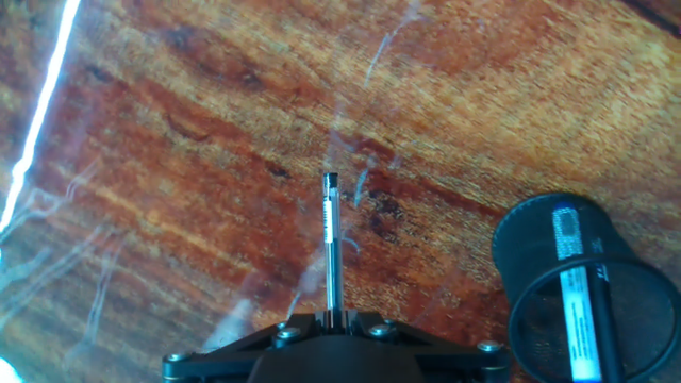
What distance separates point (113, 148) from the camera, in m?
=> I'd say 0.376 m.
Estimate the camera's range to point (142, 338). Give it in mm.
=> Depth: 443 mm.
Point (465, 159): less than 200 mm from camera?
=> no
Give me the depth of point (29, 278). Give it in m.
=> I'd say 0.438 m.
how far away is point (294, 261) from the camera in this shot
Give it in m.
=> 0.388 m or so.
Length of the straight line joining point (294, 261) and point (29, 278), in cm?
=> Close to 25.2 cm.
